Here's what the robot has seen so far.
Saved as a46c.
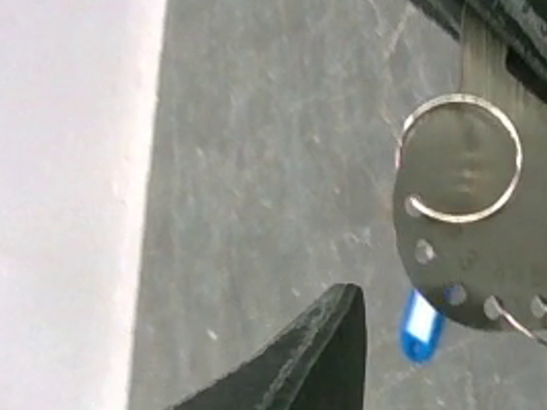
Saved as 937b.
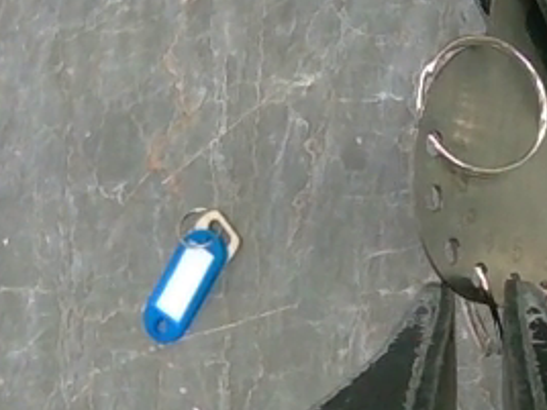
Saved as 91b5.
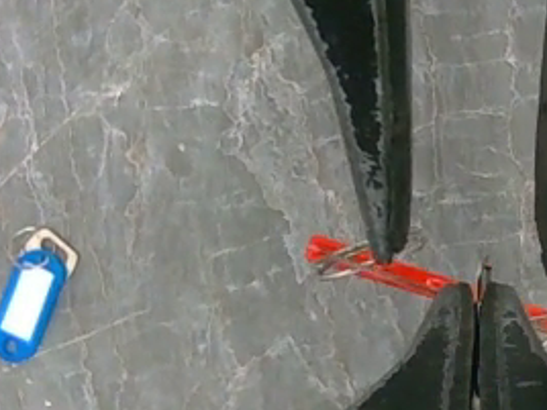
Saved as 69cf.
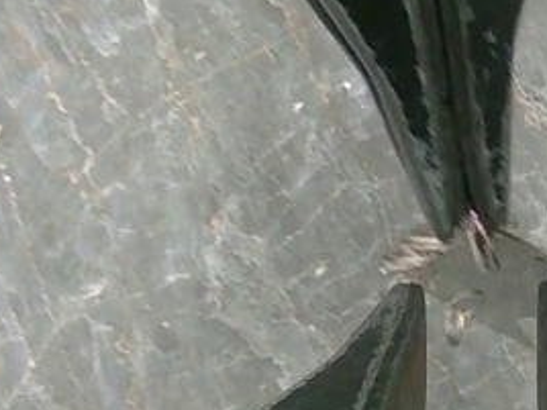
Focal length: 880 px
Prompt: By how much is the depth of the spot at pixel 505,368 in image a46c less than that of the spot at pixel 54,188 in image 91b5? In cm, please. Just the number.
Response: 5.4

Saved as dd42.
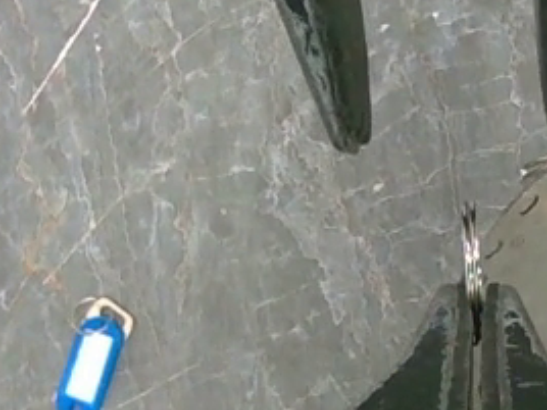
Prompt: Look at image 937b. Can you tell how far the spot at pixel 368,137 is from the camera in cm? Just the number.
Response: 34.4

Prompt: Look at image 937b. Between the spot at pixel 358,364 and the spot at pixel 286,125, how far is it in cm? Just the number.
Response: 10.6

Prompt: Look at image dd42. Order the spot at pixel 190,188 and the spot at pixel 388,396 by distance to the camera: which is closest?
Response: spot at pixel 388,396

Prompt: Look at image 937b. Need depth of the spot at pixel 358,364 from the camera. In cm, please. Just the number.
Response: 31.8

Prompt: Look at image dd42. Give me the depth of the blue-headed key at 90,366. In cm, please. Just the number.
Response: 42.1

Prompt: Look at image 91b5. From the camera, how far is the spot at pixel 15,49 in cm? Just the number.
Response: 42.0

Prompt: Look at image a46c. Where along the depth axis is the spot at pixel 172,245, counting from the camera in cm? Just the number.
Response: 64.5

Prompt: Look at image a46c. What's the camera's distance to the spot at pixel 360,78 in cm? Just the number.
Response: 47.0

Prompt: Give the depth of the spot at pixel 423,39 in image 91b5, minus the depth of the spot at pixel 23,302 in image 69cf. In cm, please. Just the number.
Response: -9.4

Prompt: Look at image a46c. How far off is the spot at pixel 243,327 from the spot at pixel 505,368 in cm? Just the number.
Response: 21.9

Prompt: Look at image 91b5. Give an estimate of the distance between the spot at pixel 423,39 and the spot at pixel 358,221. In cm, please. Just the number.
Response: 7.6

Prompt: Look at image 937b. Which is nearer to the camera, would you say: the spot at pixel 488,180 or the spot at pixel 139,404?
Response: spot at pixel 488,180

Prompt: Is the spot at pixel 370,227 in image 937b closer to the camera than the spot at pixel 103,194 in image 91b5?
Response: Yes.

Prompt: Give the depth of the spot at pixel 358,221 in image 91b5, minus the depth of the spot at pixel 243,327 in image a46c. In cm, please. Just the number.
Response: -19.4

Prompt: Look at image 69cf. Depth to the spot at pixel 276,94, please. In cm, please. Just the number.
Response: 39.7

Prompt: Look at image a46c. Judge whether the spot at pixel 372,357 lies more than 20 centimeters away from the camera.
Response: Yes.

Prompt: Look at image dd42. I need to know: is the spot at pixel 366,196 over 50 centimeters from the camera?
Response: No.

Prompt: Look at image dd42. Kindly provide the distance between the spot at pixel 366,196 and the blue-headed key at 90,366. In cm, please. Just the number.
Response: 14.5

